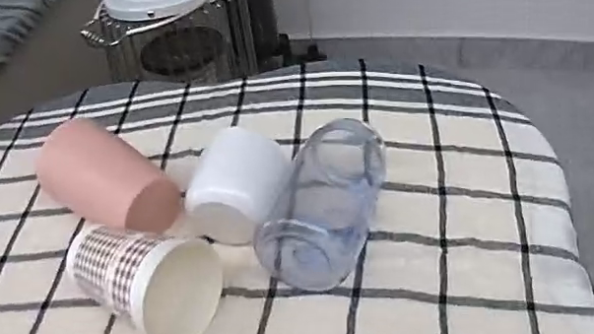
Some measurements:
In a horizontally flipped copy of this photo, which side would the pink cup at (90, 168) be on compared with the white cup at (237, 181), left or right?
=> right
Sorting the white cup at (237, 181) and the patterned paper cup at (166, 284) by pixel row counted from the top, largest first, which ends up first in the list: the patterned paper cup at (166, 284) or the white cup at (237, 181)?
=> the patterned paper cup
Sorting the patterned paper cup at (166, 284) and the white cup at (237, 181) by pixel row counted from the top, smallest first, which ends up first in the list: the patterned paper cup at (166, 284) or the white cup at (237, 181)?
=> the white cup
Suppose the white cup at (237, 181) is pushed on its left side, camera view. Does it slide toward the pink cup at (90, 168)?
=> no
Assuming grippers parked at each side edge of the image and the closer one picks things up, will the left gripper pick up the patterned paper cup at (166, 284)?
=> yes
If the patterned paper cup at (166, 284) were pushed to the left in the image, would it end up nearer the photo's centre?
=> no
